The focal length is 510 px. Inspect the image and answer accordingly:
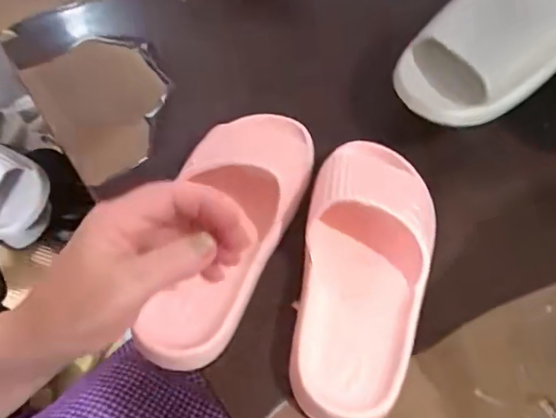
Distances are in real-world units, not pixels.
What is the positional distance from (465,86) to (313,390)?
286 mm

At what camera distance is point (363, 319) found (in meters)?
0.367

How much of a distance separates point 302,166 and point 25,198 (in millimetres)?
447

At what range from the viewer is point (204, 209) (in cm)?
28.6

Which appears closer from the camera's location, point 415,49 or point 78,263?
point 78,263

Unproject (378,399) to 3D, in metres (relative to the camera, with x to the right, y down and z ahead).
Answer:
(0.065, 0.123, 0.331)

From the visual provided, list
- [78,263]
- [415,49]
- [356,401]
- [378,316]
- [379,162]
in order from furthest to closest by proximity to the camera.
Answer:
[415,49] > [379,162] > [378,316] > [356,401] > [78,263]

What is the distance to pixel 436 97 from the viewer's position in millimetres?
442

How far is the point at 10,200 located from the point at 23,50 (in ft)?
0.770

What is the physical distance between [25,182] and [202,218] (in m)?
0.494

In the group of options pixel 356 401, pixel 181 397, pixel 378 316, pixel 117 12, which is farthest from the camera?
pixel 117 12

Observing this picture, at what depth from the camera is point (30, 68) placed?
20.90 inches

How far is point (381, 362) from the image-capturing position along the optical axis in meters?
0.347

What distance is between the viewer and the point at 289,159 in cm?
41.3

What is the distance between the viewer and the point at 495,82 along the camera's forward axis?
0.436m

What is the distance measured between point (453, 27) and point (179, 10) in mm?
343

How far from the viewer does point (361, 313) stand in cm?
37.0

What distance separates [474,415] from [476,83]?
0.265 meters

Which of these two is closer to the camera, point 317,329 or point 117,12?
point 317,329

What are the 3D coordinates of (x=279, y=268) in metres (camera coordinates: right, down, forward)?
(0.001, 0.050, 0.428)

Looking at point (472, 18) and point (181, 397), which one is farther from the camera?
point (181, 397)

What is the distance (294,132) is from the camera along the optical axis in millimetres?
450

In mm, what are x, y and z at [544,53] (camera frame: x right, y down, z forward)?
(223, -130, 427)
